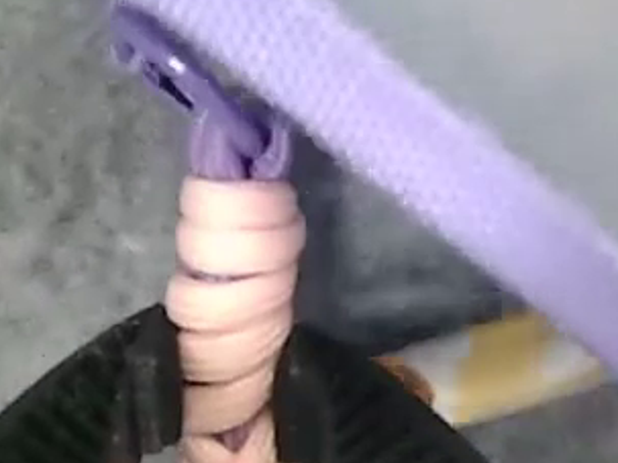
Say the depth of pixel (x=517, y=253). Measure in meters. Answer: 0.099 meters
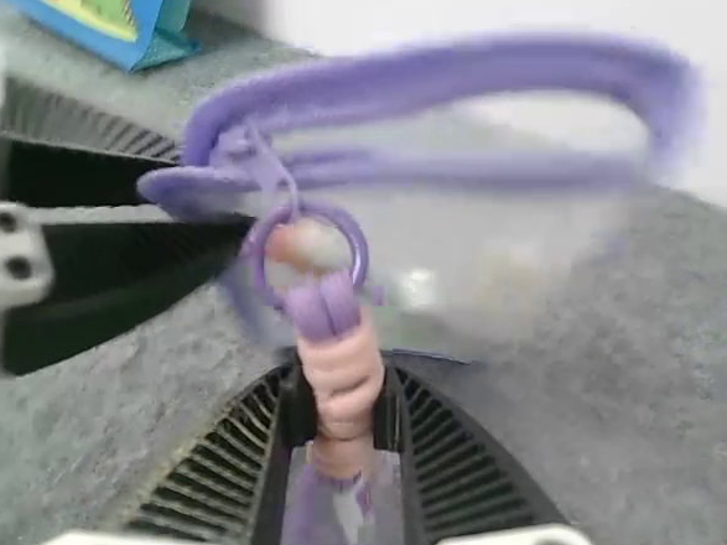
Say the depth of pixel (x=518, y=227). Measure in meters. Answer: 0.402 meters
